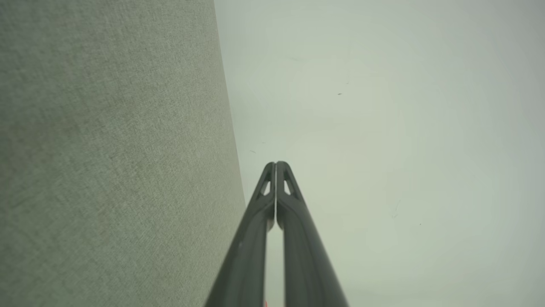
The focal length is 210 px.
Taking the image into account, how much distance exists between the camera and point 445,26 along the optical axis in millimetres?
366

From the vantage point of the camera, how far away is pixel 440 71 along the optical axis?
399 millimetres

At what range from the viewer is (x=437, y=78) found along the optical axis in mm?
405

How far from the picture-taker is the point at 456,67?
0.390 meters

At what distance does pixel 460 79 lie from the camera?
1.309 feet

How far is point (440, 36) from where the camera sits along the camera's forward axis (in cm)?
37.2
